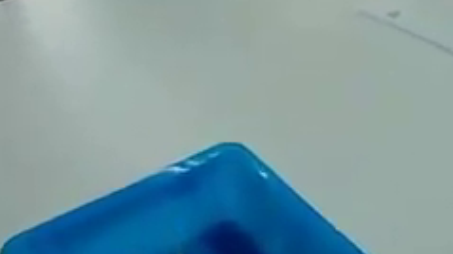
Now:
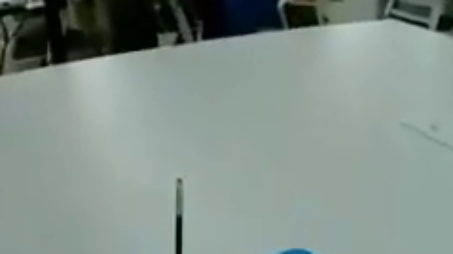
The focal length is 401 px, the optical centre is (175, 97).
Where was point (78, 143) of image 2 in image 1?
[22, 71]
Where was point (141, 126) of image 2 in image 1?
[84, 44]
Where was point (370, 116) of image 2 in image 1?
[326, 10]
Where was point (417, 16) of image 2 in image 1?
out of view
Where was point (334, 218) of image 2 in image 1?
[289, 115]
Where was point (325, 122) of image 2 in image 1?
[277, 19]
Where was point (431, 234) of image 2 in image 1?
[398, 126]
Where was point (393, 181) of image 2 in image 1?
[353, 72]
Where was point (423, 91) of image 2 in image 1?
out of view
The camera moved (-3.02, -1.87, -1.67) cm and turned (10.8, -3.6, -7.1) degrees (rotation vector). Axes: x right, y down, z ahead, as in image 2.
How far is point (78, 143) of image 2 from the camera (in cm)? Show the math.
Match in image 1: (22, 71)
Lens distortion: too large to triangulate
Depth by eye ≈ 42.7 cm
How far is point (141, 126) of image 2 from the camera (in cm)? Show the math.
Match in image 1: (84, 44)
Lens distortion: small
Corrected for the turn = (84, 44) rotated by (-10.8, 3.6, 7.1) degrees = (113, 111)
Disparity in x = 113 - 141 = -28 px
Pixels from centre = 113 - 175 = -62 px
Depth = (focal length · move right - pixels from centre · move ahead) / disparity = (401 · (-3.02) - (-62) · (-1.67)) / (-28) = (-1211.02 - 103.54) / (-28) = -1314.56 / (-28) = 46.9 cm
